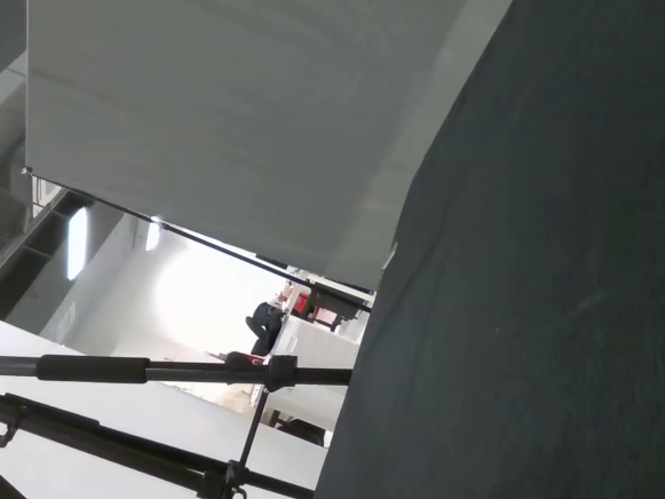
depth reading for the spot at (x=88, y=168)	1.91 m
real distance the spot at (x=409, y=242) to the spot at (x=88, y=168)	1.38 m
depth separation the spot at (x=409, y=242) to the spot at (x=185, y=193)	1.16 m
the spot at (x=58, y=220) z distance from camera	7.15 m
the spot at (x=481, y=167) range from camera	0.56 m
viewer distance to the spot at (x=432, y=497)	0.34 m
the spot at (x=289, y=213) camera depth	1.92 m
